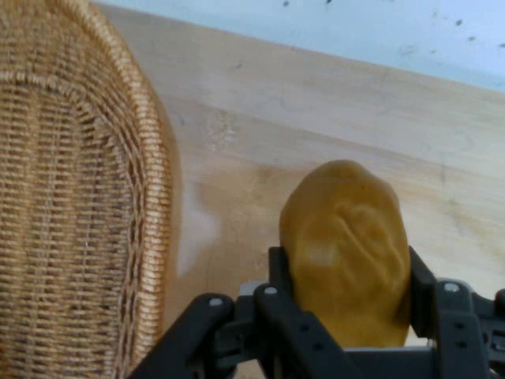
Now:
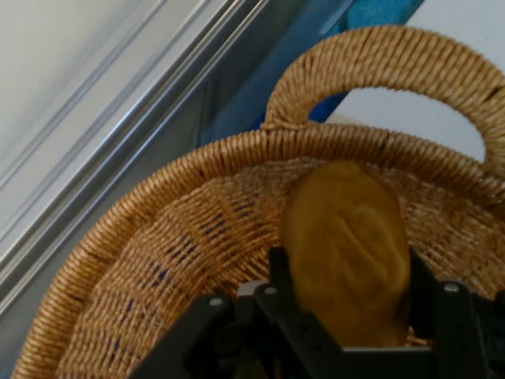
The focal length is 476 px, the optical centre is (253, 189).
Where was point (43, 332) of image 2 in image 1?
out of view
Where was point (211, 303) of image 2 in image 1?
on the gripper
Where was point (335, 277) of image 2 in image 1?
moved
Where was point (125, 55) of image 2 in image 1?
out of view
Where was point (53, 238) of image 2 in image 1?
out of view
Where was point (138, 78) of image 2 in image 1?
out of view
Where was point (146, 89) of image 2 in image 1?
out of view
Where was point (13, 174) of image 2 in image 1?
out of view
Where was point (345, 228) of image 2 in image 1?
moved
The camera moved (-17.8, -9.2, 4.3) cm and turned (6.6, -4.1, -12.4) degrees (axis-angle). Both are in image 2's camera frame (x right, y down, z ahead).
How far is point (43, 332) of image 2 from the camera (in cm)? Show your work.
Same point in image 1: out of view, so can't triangulate
Estimated depth ≈ 23.8 cm
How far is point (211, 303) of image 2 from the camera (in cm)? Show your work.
Same point in image 1: it moves with the camera, so can't triangulate
Estimated depth ≈ 13.0 cm
